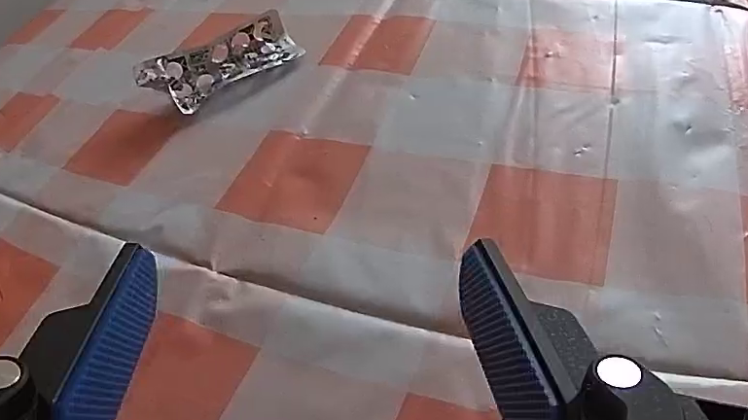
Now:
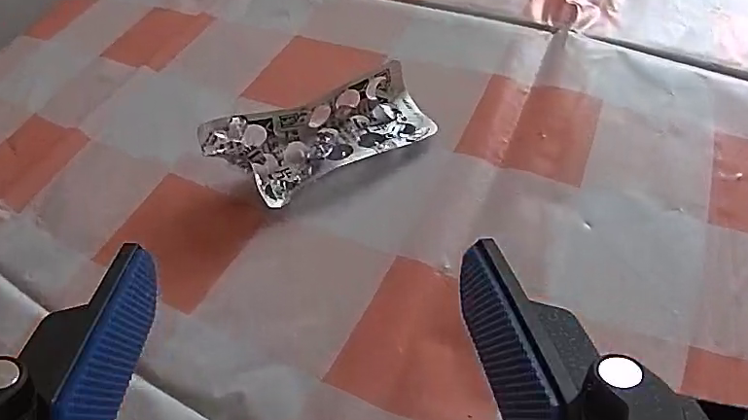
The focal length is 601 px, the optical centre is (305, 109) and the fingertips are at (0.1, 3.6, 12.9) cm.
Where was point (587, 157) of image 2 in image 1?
[419, 56]
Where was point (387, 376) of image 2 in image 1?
[259, 201]
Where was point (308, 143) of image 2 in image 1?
[214, 74]
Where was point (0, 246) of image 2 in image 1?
out of view
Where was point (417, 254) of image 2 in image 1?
[284, 127]
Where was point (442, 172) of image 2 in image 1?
[307, 78]
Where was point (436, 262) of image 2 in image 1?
[297, 130]
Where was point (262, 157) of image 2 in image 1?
[180, 86]
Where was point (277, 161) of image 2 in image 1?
[191, 88]
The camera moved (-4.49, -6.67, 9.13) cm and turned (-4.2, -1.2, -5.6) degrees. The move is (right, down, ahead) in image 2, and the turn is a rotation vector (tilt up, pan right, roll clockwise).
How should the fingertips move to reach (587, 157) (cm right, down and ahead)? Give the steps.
Match in image 1: (419, 56)
Lens distortion: too large to triangulate
Depth ~ 23.1 cm
Right of the camera ~ 11.8 cm
Down from the camera ~ 2.0 cm
From the fingertips = (right, down, depth) - fingertips = (11.8, 2.0, 23.1) - (0.1, 3.6, 12.9) = (11.7, -1.6, 10.2) cm
Between the fingers? no
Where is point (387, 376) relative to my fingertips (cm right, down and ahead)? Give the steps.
Match in image 1: (259, 201)
Lens distortion: too large to triangulate
Depth ~ 17.9 cm
Right of the camera ~ 2.7 cm
Down from the camera ~ 8.6 cm
From the fingertips = (right, down, depth) - fingertips = (2.7, 8.6, 17.9) - (0.1, 3.6, 12.9) = (2.6, 5.0, 5.0) cm
Between the fingers? no
